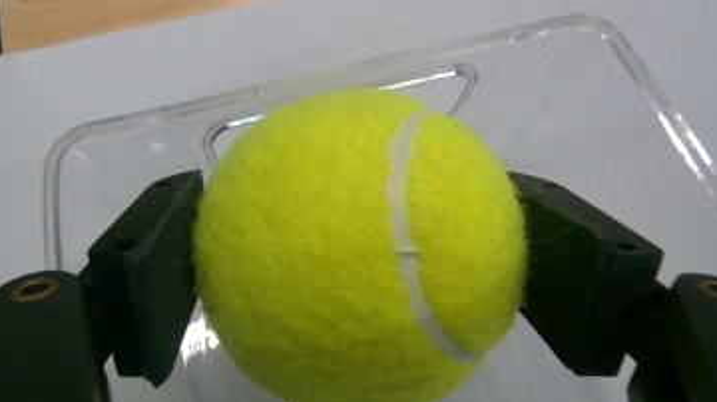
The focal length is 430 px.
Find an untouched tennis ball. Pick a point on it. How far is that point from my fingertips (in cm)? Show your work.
Where the fingertips would meet: at (341, 220), depth ≈ 10.8 cm
Untouched tennis ball: at (361, 251), depth ≈ 7.5 cm
Forward = object depth - fingertip depth = 7.5 - 10.8 = -3.3 cm
Right of the fingertips ≈ 0.2 cm
Down from the fingertips ≈ 0.7 cm
Straight-line distance = sqrt(forward^2 + right^2 + down^2) = sqrt((-3.3)^2 + 0.2^2 + 0.7^2) = 3.4 cm
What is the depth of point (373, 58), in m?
0.215
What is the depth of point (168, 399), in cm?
15.1
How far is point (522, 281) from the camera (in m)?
0.090
